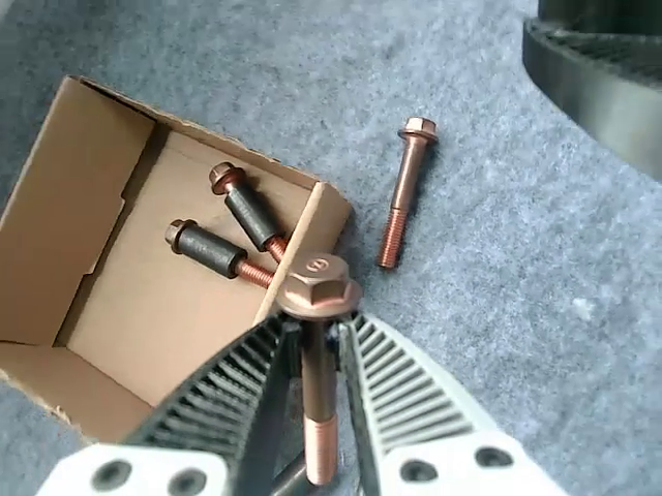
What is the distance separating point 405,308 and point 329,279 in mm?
131

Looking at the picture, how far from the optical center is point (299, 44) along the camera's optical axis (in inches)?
10.41

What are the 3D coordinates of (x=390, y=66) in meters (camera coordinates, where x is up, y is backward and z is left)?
(0.096, -0.248, -0.032)

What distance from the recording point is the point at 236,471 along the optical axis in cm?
7.4

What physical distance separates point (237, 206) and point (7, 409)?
8.04 inches

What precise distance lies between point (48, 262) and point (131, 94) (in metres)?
0.115

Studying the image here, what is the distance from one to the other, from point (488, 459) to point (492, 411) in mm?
155

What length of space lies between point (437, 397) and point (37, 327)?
10.16 inches

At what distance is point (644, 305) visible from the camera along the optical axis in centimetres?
20.5

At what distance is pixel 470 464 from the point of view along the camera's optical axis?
0.073 meters

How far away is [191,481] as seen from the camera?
0.231 feet

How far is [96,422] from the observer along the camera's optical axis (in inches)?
8.94

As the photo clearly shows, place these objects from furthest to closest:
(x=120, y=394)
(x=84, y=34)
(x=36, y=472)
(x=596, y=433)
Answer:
(x=84, y=34)
(x=36, y=472)
(x=120, y=394)
(x=596, y=433)

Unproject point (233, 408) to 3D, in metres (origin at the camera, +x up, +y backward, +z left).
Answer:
(-0.031, -0.090, 0.019)

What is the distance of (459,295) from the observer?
0.741 feet

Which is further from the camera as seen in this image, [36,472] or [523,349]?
[36,472]

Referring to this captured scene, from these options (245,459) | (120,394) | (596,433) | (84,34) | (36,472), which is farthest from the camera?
(84,34)

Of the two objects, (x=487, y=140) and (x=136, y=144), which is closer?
(x=487, y=140)

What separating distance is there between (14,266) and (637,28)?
29.0cm

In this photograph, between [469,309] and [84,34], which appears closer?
[469,309]

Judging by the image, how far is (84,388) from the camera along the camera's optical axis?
251 mm

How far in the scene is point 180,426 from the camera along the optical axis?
8.3 cm

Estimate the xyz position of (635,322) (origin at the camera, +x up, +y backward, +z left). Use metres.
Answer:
(-0.033, -0.205, -0.134)
